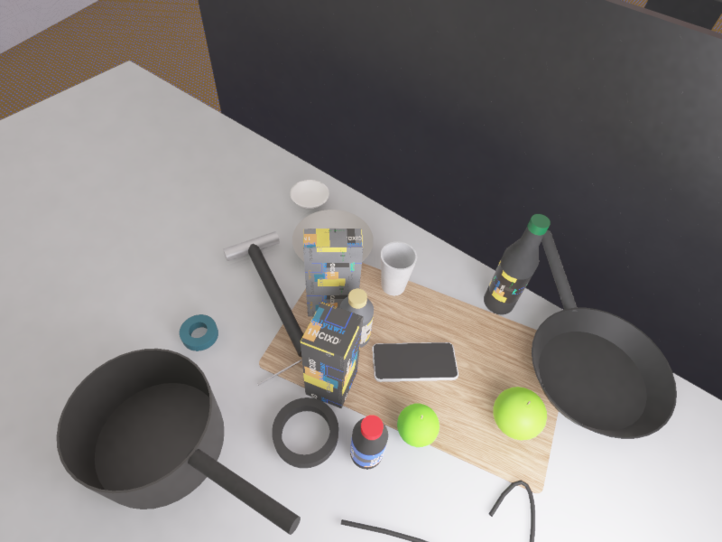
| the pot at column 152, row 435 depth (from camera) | 0.740m |
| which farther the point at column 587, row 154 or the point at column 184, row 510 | the point at column 587, row 154 |
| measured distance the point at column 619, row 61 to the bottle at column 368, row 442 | 0.788m |
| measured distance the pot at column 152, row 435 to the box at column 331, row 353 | 0.335m |
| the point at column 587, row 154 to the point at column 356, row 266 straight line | 0.588m |
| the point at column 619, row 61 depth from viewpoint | 0.857m |
